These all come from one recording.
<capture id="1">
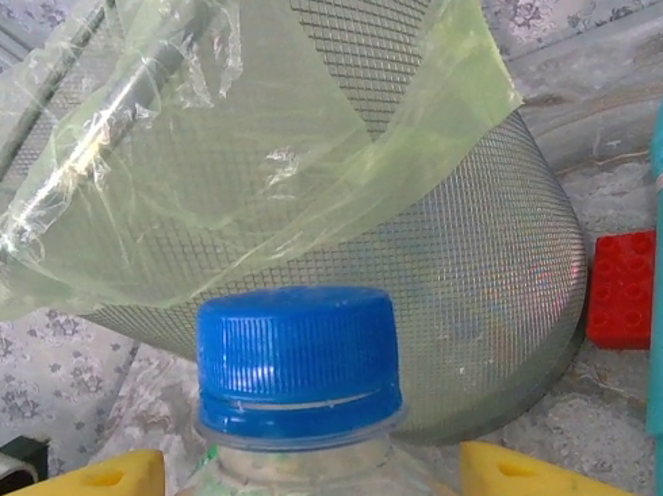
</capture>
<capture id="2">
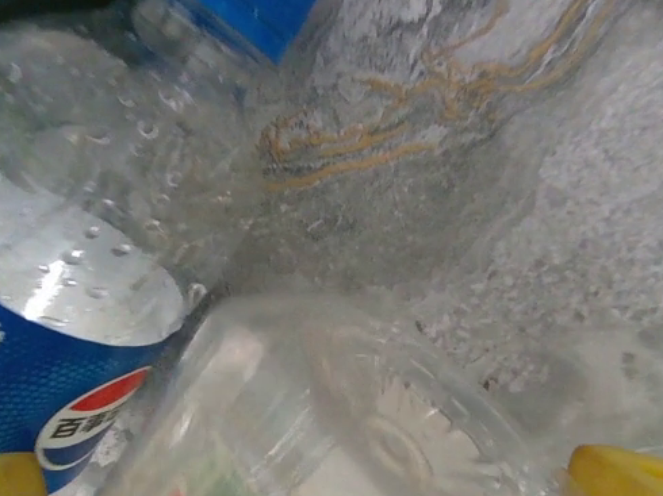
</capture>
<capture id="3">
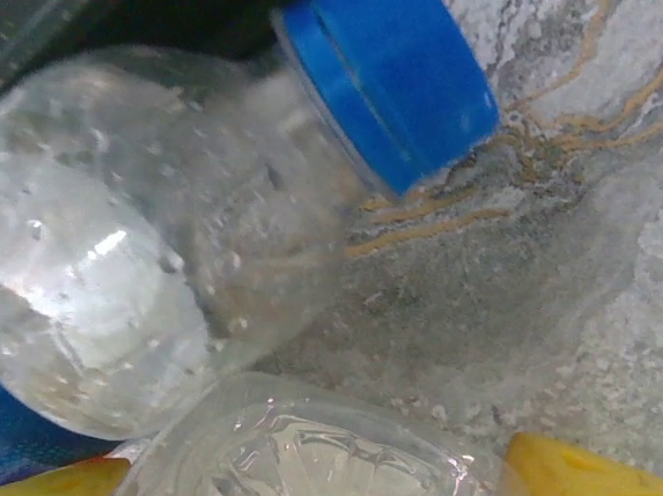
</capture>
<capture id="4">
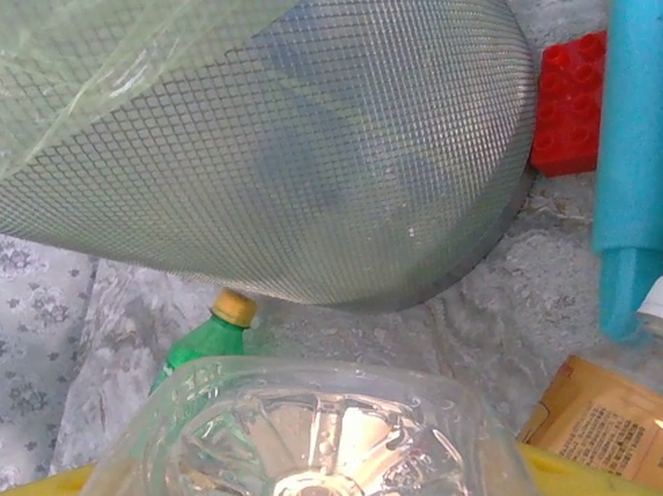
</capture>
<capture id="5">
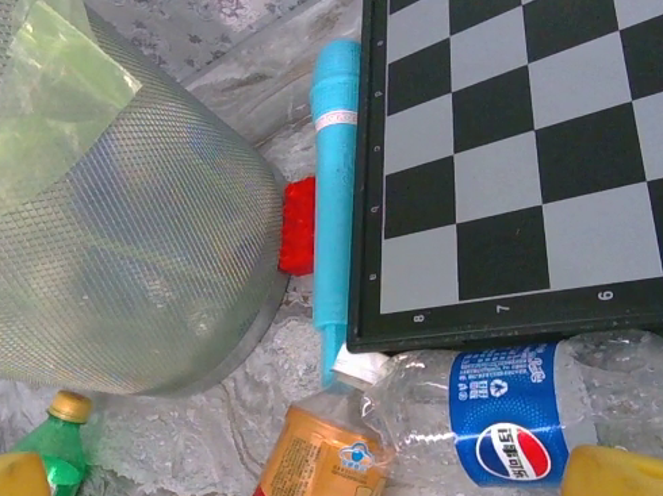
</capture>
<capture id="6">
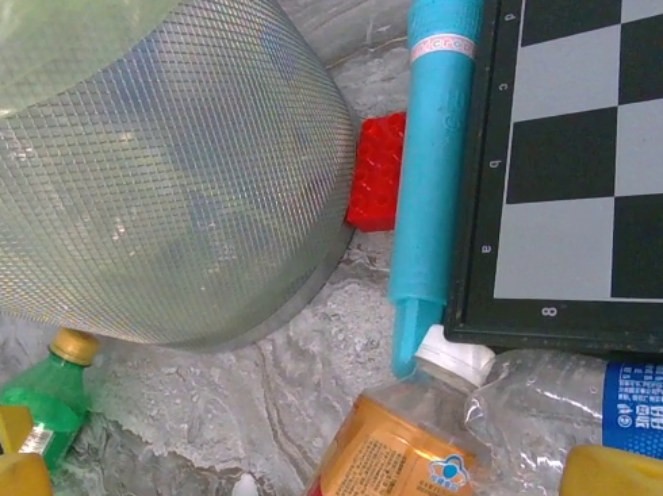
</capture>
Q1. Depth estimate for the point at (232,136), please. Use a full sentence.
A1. Looking through the camera, the point at (232,136) is about 22.5cm away.

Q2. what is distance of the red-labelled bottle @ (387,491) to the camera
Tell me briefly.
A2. The red-labelled bottle @ (387,491) lies at roughly 18.9cm from the camera.

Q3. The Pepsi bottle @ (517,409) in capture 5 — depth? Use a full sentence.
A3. The z-distance from the camera to the Pepsi bottle @ (517,409) in capture 5 is 19.6cm.

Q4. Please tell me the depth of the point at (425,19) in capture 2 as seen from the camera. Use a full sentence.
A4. Relative to the camera, the point at (425,19) in capture 2 sits at a depth of 10.9cm.

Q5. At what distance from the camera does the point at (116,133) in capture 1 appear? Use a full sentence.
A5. Relative to the camera, the point at (116,133) in capture 1 sits at a depth of 12.7cm.

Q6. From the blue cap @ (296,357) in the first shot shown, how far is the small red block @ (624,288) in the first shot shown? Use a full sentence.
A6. The small red block @ (624,288) in the first shot shown lies at a distance from the blue cap @ (296,357) in the first shot shown of about 27.5cm.

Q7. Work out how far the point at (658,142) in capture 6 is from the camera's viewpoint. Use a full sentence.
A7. The point at (658,142) in capture 6 has a depth from the camera of 20.3cm.

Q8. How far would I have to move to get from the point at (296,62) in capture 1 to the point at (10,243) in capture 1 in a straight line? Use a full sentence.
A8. Going straight from the point at (296,62) in capture 1 to the point at (10,243) in capture 1 covers 9.3cm.

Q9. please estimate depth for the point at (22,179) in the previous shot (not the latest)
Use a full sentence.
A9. The point at (22,179) in the previous shot (not the latest) lies at roughly 21.6cm from the camera.

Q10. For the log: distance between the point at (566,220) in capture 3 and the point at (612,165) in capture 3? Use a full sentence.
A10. distance from the point at (566,220) in capture 3 to the point at (612,165) in capture 3 is roughly 1.1cm

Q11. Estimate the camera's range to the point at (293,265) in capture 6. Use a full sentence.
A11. Measured from the camera, the point at (293,265) in capture 6 is 28.3cm away.

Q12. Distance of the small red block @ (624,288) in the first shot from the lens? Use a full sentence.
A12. The camera sees the small red block @ (624,288) in the first shot at a depth of 29.3cm.

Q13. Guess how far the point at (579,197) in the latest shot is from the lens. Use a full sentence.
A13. The point at (579,197) in the latest shot is at a depth of 21.0cm.

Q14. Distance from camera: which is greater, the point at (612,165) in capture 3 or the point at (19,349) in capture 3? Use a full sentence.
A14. Measured from the camera, the farther of the point at (612,165) in capture 3 and the point at (19,349) in capture 3 is the point at (612,165) in capture 3.

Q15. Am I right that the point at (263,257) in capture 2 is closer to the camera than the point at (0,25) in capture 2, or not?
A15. No

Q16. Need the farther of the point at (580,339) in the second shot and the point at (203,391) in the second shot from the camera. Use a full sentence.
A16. Comparing how far the point at (580,339) in the second shot and the point at (203,391) in the second shot are from the camera, the farther is the point at (203,391) in the second shot.

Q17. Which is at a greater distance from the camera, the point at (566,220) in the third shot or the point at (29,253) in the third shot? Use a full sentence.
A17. Measured from the camera, the farther of the point at (566,220) in the third shot and the point at (29,253) in the third shot is the point at (566,220) in the third shot.

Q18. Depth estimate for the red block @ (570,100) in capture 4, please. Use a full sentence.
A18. From the look of it, the red block @ (570,100) in capture 4 is 26.3cm from the camera.

